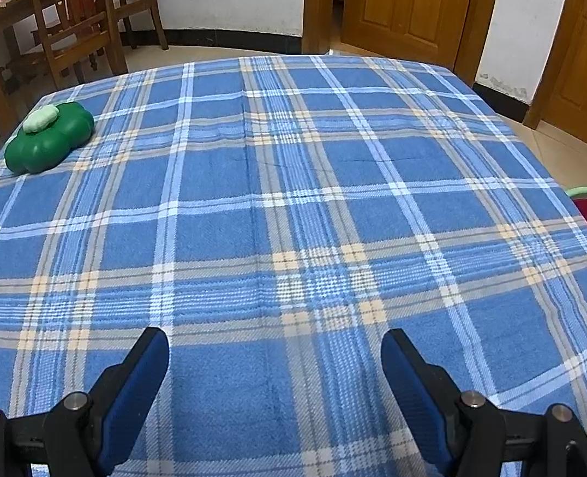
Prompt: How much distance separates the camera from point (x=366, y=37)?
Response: 1847 millimetres.

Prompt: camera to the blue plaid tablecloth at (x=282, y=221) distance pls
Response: 199 millimetres.

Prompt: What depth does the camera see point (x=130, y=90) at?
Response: 322 millimetres.

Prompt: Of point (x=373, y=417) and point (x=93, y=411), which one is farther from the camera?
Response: Point (x=373, y=417).

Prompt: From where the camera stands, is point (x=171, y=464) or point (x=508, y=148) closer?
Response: Point (x=171, y=464).

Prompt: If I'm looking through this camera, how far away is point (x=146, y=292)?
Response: 165 millimetres.

